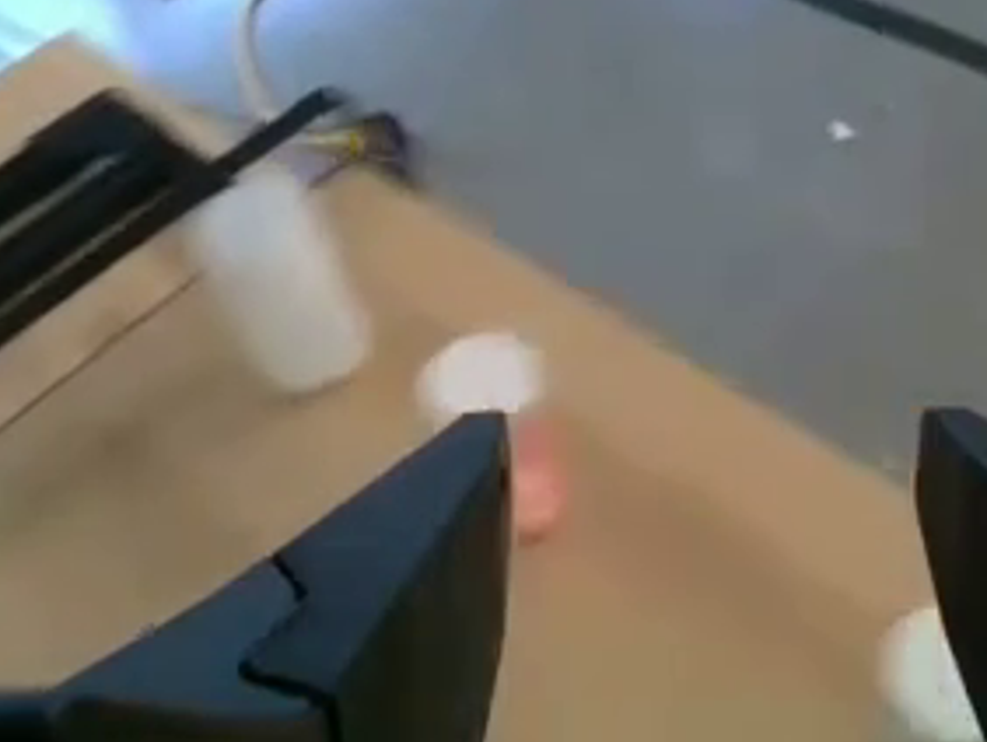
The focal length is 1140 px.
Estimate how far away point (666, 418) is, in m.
0.321
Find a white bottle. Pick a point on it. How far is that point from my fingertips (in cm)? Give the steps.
Where the fingertips would meet: at (736, 452), depth ≈ 10.9 cm
White bottle: at (264, 243), depth ≈ 31.0 cm
Ahead = object depth - fingertip depth = 31.0 - 10.9 = 20.1 cm
Right of the fingertips ≈ -11.0 cm
Down from the fingertips ≈ -2.3 cm
Total distance = √(ahead² + right² + down²) = √(20.1² + (-11.0)² + (-2.3)²) = 23.0 cm
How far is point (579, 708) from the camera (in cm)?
26.9
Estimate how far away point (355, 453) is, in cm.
32.3
